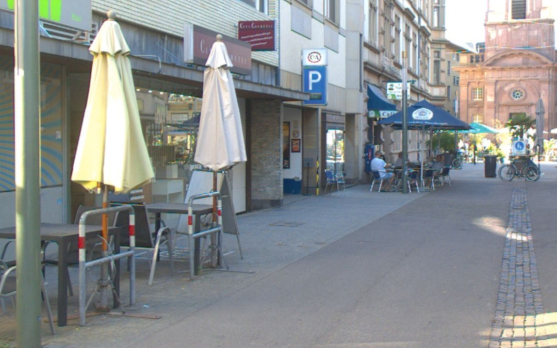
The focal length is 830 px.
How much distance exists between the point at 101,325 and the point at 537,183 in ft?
94.7

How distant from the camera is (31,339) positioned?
6.45 meters

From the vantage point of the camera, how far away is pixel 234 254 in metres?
11.8

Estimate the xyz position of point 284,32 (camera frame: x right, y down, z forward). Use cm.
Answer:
(17, -349, 2159)

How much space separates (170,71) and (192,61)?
898 millimetres

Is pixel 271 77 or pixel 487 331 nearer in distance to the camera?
pixel 487 331

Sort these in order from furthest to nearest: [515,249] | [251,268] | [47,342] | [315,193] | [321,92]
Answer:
[315,193], [321,92], [515,249], [251,268], [47,342]

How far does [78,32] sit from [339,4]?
18.7m

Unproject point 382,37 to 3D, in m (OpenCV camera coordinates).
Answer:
(4.58, -5.72, 36.34)

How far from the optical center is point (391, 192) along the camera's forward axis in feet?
90.8

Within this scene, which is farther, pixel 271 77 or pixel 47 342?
pixel 271 77

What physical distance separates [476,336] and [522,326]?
75cm

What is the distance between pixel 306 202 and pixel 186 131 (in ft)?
22.4

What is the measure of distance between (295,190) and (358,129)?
702 centimetres

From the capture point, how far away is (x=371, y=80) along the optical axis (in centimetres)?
3431

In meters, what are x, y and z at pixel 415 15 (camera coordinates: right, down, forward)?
(8.22, -9.03, 49.20)

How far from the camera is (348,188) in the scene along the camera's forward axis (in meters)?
29.1

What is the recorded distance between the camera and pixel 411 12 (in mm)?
44758

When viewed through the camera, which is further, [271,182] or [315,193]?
[315,193]

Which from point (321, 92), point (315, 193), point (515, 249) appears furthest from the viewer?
point (315, 193)

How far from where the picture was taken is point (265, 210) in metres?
20.2

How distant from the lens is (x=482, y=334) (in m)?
7.07

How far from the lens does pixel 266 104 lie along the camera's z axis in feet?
68.2
